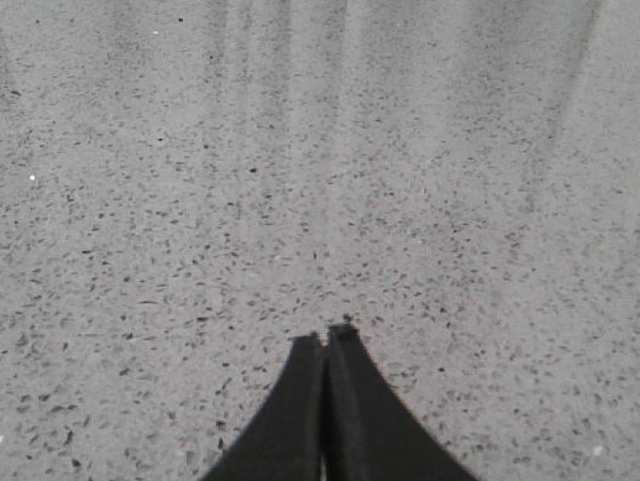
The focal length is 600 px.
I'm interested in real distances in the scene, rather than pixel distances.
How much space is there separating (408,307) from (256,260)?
2.11 inches

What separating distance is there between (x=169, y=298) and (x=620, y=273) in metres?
0.15

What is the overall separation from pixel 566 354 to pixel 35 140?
221mm

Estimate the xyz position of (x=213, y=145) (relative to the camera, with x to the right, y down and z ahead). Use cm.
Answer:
(-4.6, -4.1, 26.2)

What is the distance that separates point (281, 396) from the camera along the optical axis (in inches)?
3.54

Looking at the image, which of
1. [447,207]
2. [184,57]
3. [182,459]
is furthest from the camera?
[184,57]

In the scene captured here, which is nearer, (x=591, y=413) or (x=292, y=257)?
(x=591, y=413)

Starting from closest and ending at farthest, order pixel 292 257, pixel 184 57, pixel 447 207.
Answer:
pixel 292 257, pixel 447 207, pixel 184 57

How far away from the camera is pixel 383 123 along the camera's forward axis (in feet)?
0.94

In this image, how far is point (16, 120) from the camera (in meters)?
0.27

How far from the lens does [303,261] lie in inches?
8.18

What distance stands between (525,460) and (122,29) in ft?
1.05

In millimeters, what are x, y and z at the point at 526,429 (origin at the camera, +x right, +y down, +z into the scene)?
(55, 50, 163)

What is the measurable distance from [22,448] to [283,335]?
0.236ft

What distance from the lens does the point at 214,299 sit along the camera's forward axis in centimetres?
19.2

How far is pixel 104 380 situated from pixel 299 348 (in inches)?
3.30

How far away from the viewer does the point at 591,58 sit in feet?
1.20

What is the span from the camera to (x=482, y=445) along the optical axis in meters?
0.16

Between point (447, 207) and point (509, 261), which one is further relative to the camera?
point (447, 207)

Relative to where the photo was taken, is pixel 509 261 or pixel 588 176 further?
pixel 588 176

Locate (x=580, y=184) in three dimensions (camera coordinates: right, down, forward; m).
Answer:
(0.110, -0.024, 0.255)

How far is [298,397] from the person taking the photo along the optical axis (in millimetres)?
89

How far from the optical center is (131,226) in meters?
0.22
